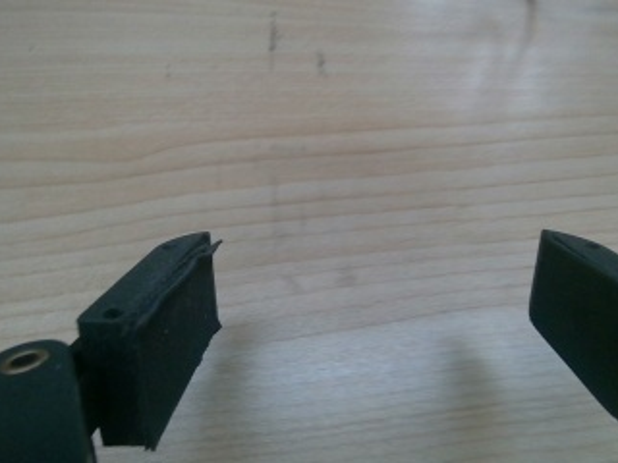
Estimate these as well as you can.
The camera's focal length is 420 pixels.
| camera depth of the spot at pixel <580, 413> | 4.3 inches |
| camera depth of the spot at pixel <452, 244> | 5.4 inches |
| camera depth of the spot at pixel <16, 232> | 5.4 inches |
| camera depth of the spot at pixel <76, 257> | 5.2 inches |
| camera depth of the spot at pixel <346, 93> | 6.7 inches |
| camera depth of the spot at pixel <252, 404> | 4.4 inches |
